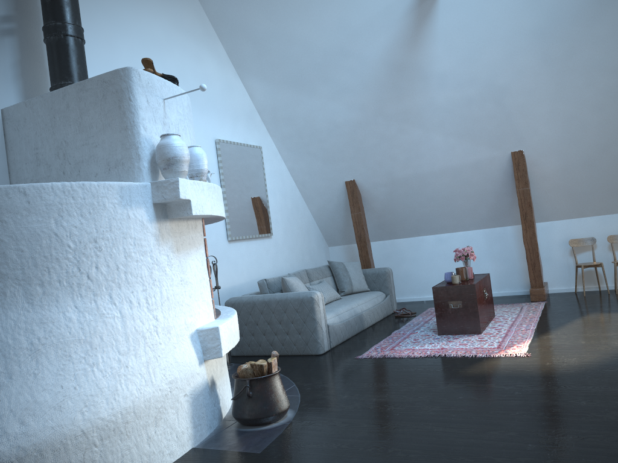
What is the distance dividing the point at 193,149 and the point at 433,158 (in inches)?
164

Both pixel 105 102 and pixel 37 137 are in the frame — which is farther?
pixel 37 137

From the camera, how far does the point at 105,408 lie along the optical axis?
260 cm

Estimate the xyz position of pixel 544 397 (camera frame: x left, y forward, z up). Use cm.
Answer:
(-142, 324, -101)

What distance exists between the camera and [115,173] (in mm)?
3284

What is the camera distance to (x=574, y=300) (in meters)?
6.36

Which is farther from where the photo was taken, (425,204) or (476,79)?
(425,204)

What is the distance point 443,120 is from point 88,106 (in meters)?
4.38

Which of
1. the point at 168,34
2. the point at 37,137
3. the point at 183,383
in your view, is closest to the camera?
the point at 183,383

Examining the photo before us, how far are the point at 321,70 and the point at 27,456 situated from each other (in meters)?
5.26

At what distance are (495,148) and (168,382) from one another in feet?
16.6

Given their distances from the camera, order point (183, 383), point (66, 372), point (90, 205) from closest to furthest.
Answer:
point (66, 372)
point (90, 205)
point (183, 383)

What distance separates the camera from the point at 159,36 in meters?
5.57

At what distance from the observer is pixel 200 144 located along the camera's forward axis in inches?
235

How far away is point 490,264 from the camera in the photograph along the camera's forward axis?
7.46 meters

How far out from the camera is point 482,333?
5236 mm

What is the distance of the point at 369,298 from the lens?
260 inches

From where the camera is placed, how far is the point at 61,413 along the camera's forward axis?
2.44m

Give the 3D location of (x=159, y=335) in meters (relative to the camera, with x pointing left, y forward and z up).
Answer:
(0.86, 3.08, -0.60)

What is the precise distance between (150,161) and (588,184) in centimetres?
548

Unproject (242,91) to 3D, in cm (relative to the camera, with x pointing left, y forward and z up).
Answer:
(85, 687, 180)

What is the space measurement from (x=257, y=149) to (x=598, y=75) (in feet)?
13.1

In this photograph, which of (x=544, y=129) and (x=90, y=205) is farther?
(x=544, y=129)
